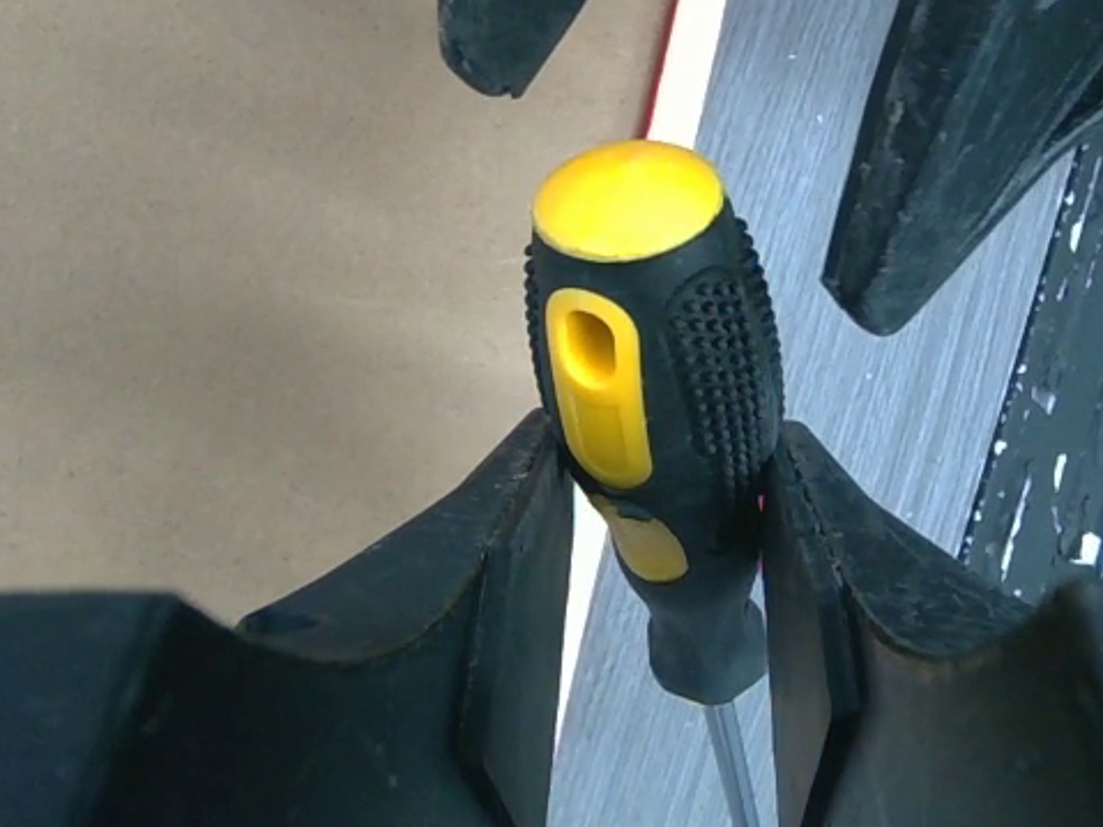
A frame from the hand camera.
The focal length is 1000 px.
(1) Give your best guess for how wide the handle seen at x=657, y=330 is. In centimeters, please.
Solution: 2.7
